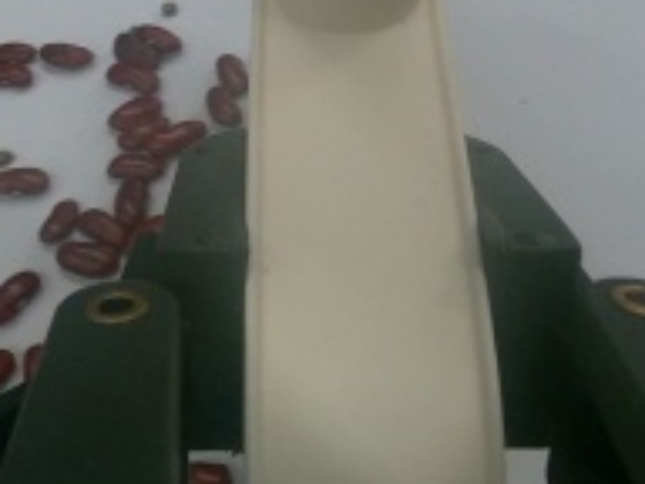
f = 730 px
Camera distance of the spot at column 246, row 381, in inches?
Along the camera's viewing axis, the spot at column 246, row 381 is 2.9in out.
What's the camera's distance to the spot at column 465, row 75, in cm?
The estimated depth of the spot at column 465, row 75 from the camera is 21.3cm.
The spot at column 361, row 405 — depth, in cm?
Looking through the camera, the spot at column 361, row 405 is about 7.4cm away.
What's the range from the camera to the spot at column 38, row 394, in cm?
The distance between the lens and the spot at column 38, row 394 is 6.1cm.
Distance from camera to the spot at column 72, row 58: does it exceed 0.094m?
yep
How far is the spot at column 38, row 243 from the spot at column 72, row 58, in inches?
As the crow flies, the spot at column 38, row 243 to the spot at column 72, row 58 is 2.5in.
